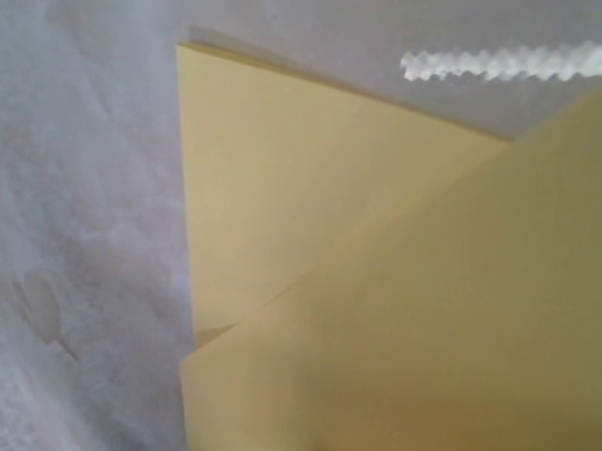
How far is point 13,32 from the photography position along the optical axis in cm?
12.5

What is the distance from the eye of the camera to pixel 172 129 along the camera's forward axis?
92 mm

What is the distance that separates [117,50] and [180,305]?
0.04 metres

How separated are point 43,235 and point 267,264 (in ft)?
0.30

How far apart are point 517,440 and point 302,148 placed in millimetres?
42

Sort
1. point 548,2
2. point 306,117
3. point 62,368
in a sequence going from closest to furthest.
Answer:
point 548,2, point 306,117, point 62,368

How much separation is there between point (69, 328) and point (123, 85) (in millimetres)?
87

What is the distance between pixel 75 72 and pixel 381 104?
0.07 metres

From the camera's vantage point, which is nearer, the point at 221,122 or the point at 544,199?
the point at 544,199

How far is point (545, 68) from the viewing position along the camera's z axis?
48mm

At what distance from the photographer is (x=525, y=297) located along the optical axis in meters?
0.06

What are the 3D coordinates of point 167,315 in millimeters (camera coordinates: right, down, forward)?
(-26, 18, 113)

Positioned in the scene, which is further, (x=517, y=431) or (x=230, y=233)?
(x=230, y=233)

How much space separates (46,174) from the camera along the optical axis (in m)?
0.14

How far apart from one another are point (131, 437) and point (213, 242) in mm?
85

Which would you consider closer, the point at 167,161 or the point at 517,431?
the point at 517,431

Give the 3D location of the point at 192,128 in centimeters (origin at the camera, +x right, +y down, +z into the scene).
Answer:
(-1.6, -1.4, 8.7)

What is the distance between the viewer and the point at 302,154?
0.07 m

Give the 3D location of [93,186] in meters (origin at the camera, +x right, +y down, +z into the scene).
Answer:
(-0.042, -0.008, 0.120)

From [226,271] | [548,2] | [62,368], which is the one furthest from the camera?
[62,368]

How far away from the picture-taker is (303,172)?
72mm

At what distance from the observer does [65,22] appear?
107mm

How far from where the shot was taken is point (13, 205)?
16.2 cm
